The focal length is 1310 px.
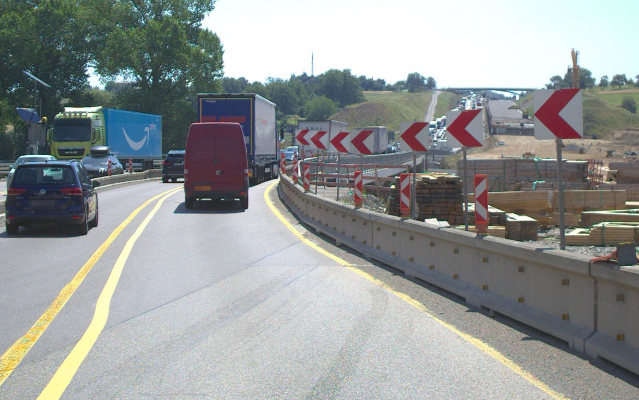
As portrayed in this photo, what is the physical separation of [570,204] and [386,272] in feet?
73.6

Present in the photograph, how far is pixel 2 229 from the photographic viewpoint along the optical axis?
30.1 metres

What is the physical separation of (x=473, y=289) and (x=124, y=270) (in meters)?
6.51

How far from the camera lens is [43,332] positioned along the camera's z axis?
41.8 ft

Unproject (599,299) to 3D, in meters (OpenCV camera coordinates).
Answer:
(2.38, 0.84, 11.23)

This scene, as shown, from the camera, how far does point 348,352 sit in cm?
1124

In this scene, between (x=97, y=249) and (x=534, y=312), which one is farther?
(x=97, y=249)

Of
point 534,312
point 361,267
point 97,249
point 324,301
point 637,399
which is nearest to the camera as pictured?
point 637,399

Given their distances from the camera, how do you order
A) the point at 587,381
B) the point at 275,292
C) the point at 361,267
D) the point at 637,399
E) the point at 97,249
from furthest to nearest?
1. the point at 97,249
2. the point at 361,267
3. the point at 275,292
4. the point at 587,381
5. the point at 637,399

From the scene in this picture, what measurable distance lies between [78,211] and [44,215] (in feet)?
2.35

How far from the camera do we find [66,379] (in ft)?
32.4

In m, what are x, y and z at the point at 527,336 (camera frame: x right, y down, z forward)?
(1.96, 1.27, 12.37)

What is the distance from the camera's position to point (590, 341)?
1112 cm

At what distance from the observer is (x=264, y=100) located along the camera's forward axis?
57.8 meters

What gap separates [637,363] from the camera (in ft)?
32.2

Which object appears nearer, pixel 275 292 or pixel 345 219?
pixel 275 292

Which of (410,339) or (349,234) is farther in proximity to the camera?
(349,234)

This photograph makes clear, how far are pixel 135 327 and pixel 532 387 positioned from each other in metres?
4.90

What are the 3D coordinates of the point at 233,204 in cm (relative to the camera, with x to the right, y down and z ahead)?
(-273, 14, 4133)

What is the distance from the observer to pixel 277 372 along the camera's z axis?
10154mm

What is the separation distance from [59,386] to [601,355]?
442 centimetres

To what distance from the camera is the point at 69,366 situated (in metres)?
10.5

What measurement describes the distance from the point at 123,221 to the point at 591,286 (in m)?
23.1
